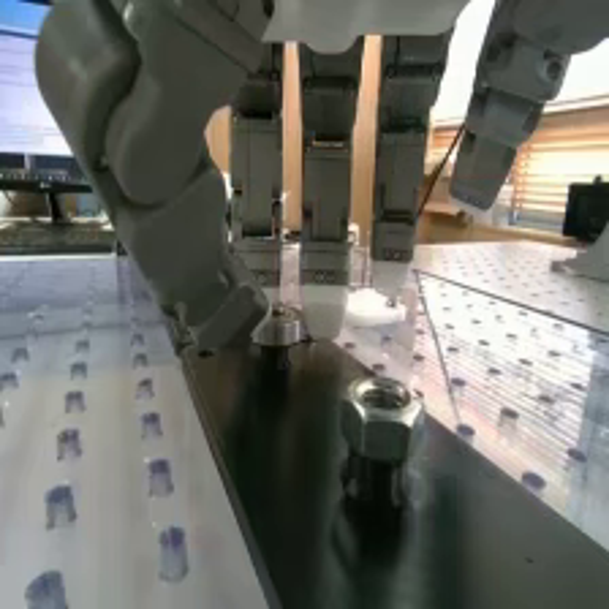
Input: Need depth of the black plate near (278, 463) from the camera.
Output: About 4.0 inches
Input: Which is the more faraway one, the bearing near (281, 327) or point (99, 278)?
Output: Point (99, 278)
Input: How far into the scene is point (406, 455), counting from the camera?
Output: About 3.3 inches
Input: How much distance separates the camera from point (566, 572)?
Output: About 3.0 inches
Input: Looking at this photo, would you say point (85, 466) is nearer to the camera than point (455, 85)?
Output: Yes
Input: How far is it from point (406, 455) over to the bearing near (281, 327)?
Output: About 2.7 inches
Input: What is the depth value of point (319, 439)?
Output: About 4.4 inches
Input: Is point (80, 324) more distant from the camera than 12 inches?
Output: No
